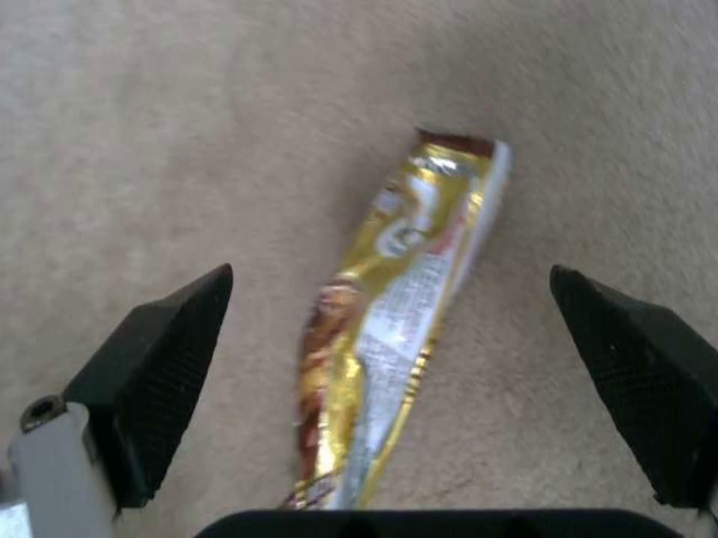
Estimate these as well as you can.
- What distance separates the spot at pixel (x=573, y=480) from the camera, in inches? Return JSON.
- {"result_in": 7.2}
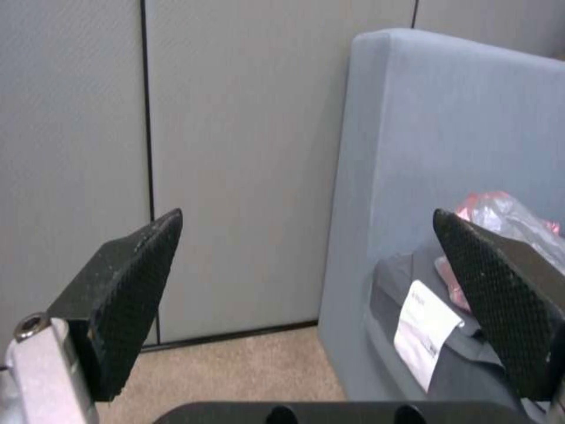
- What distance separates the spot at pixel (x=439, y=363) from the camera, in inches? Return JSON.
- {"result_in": 14.8}
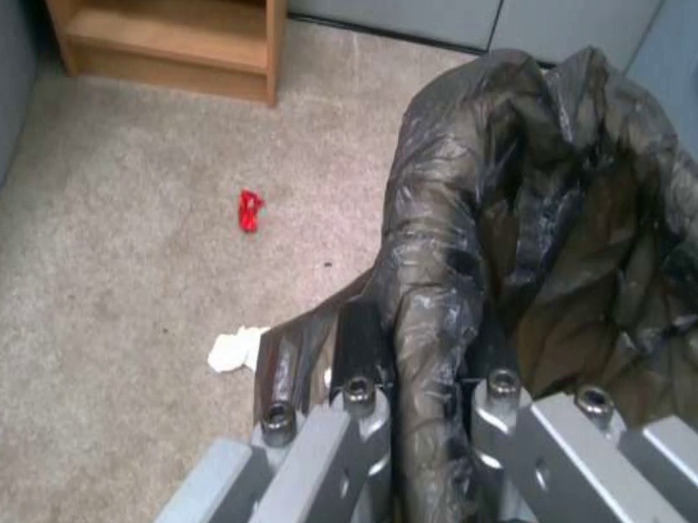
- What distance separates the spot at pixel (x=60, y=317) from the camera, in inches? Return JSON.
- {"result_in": 24.0}
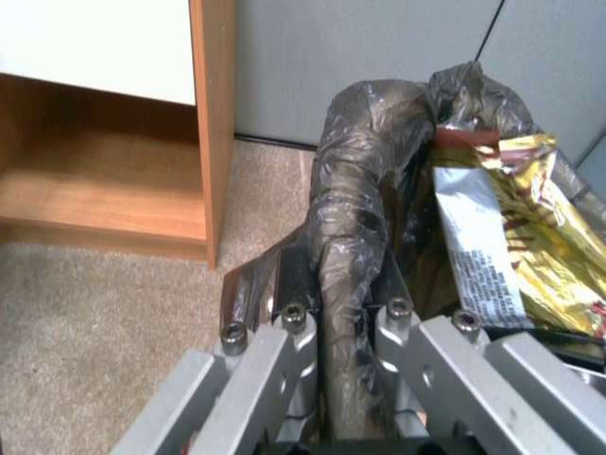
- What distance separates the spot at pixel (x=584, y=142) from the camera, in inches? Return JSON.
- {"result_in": 33.6}
